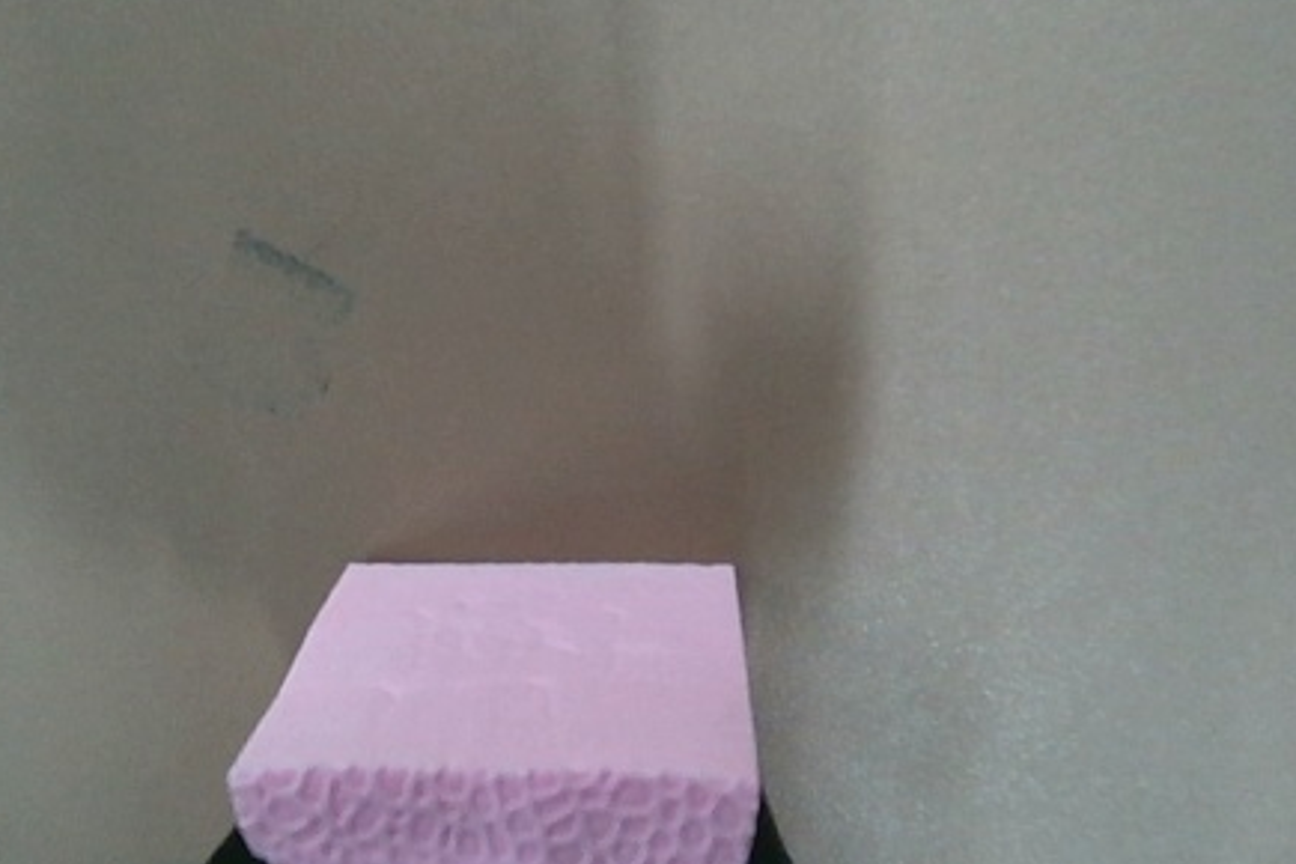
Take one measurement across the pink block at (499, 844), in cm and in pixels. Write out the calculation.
True size ~ 5.3 cm
Edge pixels: (251, 844), (749, 844)
Size in the image = 749 - 251 = 498 px
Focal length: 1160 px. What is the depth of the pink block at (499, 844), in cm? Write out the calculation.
Distance = focal length * true size / size in the image = 1160 * 5.3 / 498 = 12.3 cm
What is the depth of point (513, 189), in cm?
16.5
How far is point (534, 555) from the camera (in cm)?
17.9
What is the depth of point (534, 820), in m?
0.119
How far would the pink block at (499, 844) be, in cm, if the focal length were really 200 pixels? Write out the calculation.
Distance = focal length * true size / size in the image = 200 * 5.3 / 498 = 2.1 cm
